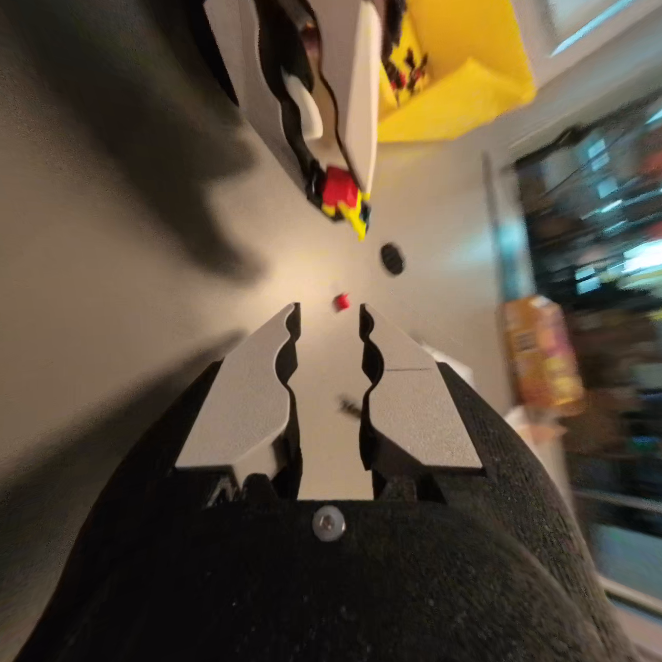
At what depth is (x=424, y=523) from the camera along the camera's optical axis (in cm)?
5.0

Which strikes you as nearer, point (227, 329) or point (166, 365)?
point (166, 365)

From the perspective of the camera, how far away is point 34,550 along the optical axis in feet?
0.325

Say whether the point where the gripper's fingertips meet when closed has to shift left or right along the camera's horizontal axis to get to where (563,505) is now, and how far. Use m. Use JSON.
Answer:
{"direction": "right", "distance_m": 0.049}

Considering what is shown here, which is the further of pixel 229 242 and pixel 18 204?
pixel 229 242

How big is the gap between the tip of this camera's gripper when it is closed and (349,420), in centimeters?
9.4

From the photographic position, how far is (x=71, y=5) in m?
0.130

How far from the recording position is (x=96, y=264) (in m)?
0.123

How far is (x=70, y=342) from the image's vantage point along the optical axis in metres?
0.113

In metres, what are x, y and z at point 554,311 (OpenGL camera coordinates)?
(0.388, 0.033, -0.482)

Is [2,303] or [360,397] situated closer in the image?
[2,303]

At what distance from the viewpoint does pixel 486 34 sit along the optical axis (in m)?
0.359

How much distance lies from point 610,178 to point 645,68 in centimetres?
125.2

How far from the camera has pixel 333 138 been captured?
237 mm

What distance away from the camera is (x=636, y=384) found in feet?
9.649

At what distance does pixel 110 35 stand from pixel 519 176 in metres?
3.939

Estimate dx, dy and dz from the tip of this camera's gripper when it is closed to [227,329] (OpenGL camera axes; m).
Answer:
(-0.058, -0.013, -0.003)

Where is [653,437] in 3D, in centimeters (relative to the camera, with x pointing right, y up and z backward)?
(392.8, -130.0, -338.3)

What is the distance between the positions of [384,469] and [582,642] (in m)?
0.041

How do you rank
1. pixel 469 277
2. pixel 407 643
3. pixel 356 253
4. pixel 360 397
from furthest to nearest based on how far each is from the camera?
pixel 469 277, pixel 356 253, pixel 360 397, pixel 407 643

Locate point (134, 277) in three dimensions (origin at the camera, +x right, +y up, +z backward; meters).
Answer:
(-0.093, 0.025, -0.131)

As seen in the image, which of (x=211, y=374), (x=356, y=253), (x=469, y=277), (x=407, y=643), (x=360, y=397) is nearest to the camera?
(x=407, y=643)

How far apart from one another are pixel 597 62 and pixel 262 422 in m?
3.779

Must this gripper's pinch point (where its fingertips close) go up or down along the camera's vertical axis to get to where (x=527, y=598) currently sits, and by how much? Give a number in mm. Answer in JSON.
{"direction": "down", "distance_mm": 54}

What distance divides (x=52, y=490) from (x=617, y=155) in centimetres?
433.7

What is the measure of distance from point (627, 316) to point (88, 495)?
426.0cm

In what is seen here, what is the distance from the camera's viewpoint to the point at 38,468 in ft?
0.337
